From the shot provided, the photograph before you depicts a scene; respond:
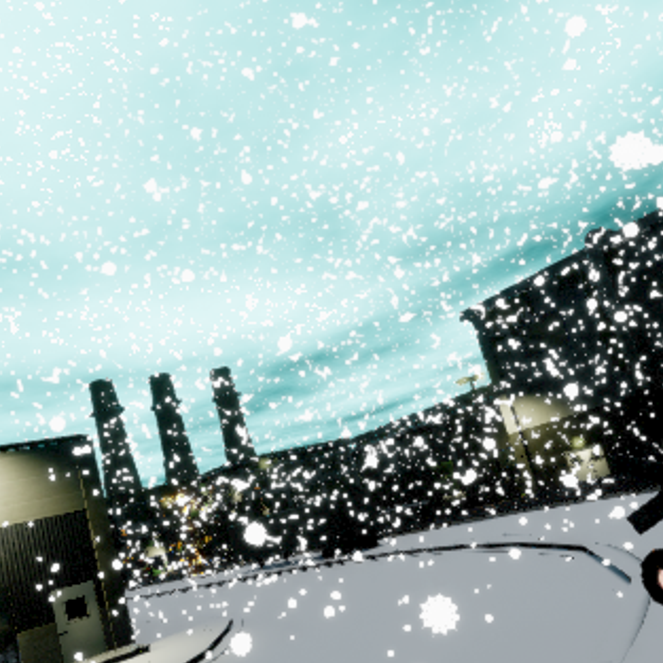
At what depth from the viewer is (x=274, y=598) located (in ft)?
97.1

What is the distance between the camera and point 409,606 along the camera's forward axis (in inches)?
728

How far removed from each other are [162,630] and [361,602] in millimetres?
9810

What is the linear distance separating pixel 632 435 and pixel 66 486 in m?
38.6

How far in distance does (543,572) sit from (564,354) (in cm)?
3501

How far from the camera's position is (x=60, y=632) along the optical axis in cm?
2170

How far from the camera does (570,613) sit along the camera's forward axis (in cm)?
1316

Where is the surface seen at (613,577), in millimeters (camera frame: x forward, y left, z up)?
(15146, -6336, -5650)

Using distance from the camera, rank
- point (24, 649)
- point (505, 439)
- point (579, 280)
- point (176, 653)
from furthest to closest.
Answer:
point (505, 439), point (579, 280), point (24, 649), point (176, 653)

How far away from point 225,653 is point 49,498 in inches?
378

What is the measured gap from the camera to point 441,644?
13.2 metres

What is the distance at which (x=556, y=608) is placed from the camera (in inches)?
543

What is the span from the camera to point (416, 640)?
1419 cm

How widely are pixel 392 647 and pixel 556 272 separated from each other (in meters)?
40.7

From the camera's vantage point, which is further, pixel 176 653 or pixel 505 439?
pixel 505 439

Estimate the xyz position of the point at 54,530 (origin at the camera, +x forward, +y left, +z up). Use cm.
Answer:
(2272, 974, -708)

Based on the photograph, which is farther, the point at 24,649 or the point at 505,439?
the point at 505,439

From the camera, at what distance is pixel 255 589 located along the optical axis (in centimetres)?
3655

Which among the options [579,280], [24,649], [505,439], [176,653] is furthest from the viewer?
[505,439]

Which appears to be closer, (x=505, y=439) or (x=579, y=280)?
(x=579, y=280)

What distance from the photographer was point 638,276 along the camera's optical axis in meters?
47.0

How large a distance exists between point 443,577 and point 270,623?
611 centimetres

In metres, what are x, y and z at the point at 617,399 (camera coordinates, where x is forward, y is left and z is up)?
(48.13, -19.90, -5.10)
